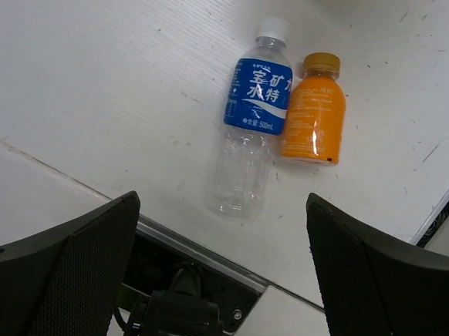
(1) In photo terms, if a rope tied to the orange juice bottle near (310, 140) is pulled rightwards, does the orange juice bottle near (310, 140) move away from the centre or toward the centre?
(A) away from the centre (B) toward the centre
Solution: A
(2) If the orange juice bottle near (310, 140) were moved farther out on its current side of the gripper, which way would it go in the image, left or right?
(A) right (B) left
Solution: A
